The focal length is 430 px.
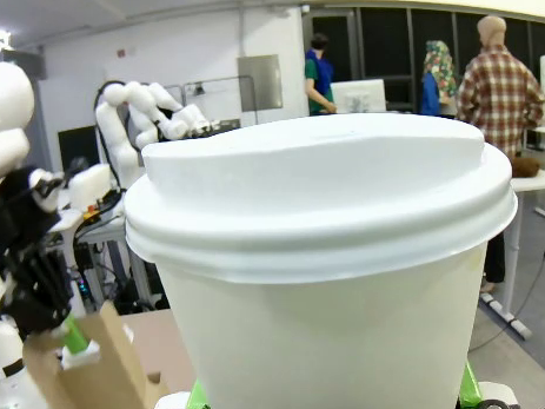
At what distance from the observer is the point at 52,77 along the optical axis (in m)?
5.740

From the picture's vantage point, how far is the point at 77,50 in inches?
224.27

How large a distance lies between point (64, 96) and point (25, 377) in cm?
605.6

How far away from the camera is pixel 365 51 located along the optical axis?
19.953ft

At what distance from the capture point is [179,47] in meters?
5.884

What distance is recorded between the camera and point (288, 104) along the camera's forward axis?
6.226 m

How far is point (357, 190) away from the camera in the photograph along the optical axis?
61 mm

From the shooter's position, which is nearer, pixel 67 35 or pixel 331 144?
pixel 331 144

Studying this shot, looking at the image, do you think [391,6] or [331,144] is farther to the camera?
[391,6]

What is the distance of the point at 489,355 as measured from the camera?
1922 millimetres

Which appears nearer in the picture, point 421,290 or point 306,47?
point 421,290

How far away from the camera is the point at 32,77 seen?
5.405 metres

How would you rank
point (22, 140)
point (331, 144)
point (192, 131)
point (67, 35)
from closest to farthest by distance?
point (331, 144), point (22, 140), point (192, 131), point (67, 35)

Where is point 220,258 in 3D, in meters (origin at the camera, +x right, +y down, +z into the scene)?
(-0.008, 0.008, 0.064)

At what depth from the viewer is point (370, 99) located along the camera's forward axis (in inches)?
191.22

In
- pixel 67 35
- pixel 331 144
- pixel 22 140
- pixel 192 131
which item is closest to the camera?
pixel 331 144

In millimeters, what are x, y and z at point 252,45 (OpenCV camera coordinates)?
(-320, -2325, 5985)

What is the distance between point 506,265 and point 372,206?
254.7 centimetres

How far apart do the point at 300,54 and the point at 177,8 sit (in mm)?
1939

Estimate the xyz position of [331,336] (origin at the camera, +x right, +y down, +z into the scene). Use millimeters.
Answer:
(9, 21, 66)

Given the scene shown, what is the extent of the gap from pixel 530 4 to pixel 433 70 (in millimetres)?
3660

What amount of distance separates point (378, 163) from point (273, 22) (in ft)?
21.183
